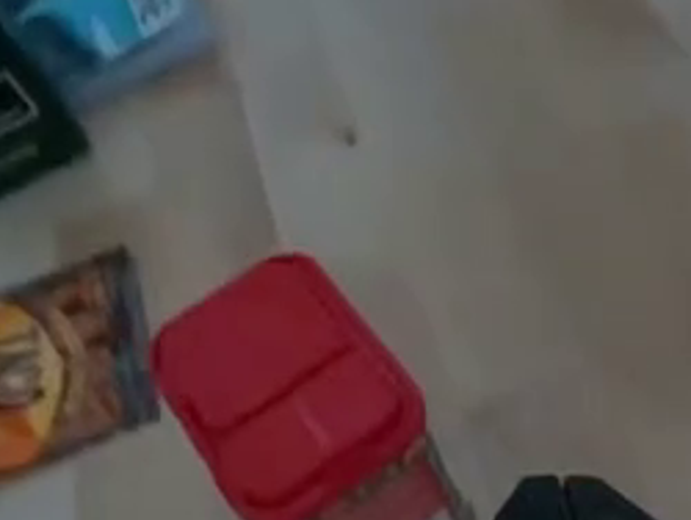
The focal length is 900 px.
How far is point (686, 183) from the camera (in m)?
0.321
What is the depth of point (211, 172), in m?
0.362
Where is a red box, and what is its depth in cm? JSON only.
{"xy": [288, 388], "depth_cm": 20.6}
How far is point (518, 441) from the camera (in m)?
0.280
